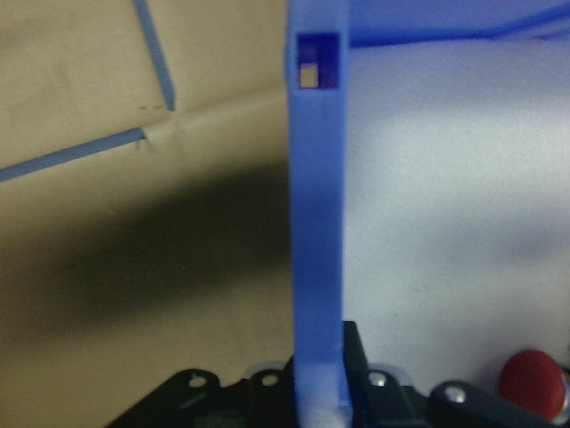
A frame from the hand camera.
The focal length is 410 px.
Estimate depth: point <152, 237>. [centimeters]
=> 33
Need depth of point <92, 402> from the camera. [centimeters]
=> 36
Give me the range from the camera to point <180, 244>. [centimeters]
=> 34
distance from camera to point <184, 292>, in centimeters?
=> 34
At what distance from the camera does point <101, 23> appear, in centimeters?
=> 31
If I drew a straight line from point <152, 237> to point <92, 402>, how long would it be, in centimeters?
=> 16
